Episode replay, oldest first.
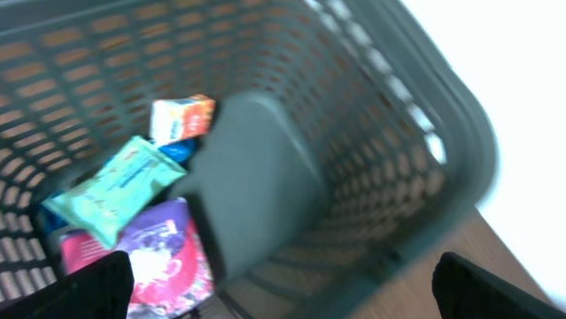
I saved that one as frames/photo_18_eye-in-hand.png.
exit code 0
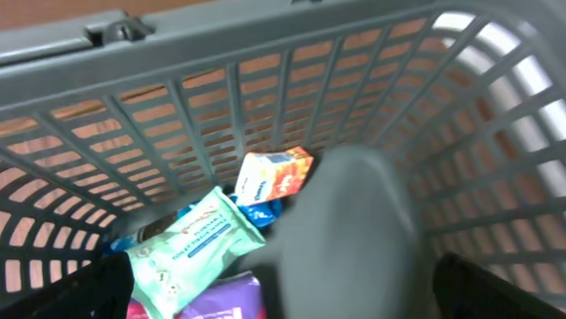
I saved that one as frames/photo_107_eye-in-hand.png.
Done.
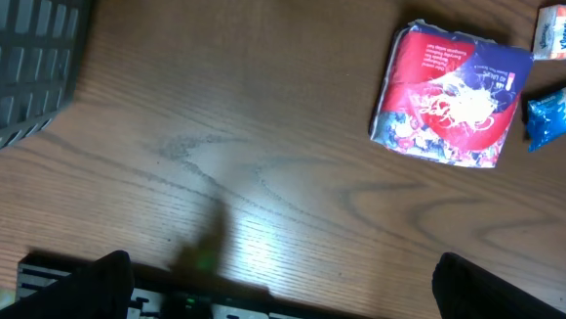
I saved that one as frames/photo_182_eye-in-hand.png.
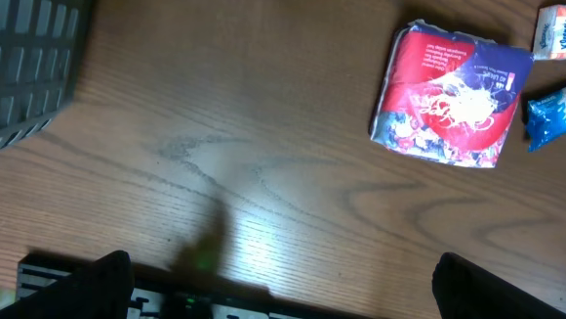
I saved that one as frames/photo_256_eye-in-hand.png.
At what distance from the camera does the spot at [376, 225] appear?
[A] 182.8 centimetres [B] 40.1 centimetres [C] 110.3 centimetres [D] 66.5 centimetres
B
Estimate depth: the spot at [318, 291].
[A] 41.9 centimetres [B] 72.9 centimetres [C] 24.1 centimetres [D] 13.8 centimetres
A
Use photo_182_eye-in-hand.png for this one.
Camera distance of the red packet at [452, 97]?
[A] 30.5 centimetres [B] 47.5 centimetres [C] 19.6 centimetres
A
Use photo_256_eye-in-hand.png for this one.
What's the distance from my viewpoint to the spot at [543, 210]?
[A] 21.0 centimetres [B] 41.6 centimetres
B
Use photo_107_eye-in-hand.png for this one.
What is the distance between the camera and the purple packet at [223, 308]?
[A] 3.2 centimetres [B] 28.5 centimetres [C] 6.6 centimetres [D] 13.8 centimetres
B
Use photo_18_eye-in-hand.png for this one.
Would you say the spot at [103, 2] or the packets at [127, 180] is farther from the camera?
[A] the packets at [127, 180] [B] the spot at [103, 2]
A
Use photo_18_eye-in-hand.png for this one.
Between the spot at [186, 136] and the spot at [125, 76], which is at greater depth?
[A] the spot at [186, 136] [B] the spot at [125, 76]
A
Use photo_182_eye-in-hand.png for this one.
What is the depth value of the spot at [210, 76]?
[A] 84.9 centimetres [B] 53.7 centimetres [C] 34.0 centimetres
C
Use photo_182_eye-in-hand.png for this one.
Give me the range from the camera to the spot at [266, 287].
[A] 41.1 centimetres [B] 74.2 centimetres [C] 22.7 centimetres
A
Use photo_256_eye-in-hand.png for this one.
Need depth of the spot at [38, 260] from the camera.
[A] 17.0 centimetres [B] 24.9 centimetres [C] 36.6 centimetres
C
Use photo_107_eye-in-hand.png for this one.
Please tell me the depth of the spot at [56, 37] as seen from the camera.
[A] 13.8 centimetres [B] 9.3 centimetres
A
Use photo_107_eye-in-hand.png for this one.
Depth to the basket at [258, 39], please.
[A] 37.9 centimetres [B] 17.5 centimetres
B
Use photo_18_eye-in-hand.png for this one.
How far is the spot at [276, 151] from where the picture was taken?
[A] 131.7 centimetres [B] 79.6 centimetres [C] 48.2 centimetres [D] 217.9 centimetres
C
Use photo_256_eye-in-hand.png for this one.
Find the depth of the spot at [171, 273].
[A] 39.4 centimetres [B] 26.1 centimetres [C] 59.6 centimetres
A
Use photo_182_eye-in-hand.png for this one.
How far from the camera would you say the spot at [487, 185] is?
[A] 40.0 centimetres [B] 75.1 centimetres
A
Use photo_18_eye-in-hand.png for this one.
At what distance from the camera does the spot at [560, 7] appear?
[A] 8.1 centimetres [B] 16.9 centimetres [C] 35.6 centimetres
C
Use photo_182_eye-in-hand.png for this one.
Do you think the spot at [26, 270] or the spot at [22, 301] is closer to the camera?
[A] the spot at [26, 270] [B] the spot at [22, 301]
B
